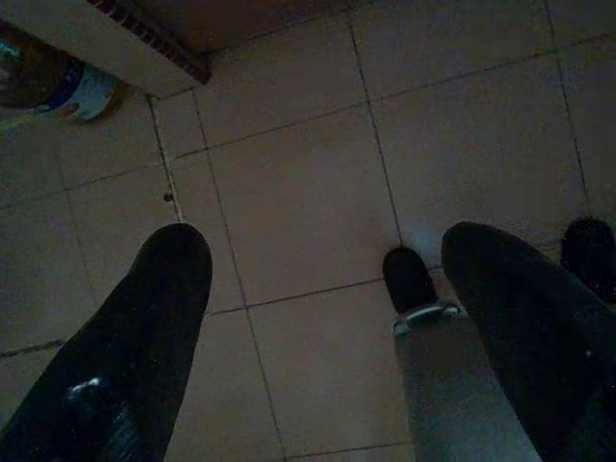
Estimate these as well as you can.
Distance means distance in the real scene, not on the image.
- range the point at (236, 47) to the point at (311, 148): 21.0 centimetres
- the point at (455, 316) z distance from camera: 28.0 centimetres
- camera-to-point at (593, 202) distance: 59.5 centimetres
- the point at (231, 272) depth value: 68.8 centimetres
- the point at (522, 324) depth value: 7.0 centimetres
